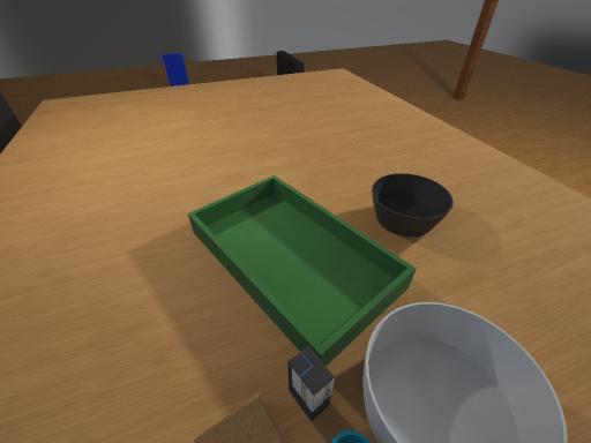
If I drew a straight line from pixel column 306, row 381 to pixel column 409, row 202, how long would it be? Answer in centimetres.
31.3

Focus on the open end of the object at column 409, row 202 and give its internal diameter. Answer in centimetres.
9.8

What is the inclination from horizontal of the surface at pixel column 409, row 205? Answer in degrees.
2

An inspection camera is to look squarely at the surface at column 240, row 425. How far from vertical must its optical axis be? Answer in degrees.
0

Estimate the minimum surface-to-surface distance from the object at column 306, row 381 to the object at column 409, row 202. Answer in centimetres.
20.4

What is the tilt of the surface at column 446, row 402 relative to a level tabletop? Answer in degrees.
0

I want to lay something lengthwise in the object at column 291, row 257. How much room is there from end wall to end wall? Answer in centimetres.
22.6

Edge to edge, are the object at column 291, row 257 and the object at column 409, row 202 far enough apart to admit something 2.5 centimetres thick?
yes

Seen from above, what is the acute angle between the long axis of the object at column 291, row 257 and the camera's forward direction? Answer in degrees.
41

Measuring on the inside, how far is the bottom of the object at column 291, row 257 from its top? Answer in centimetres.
2.7

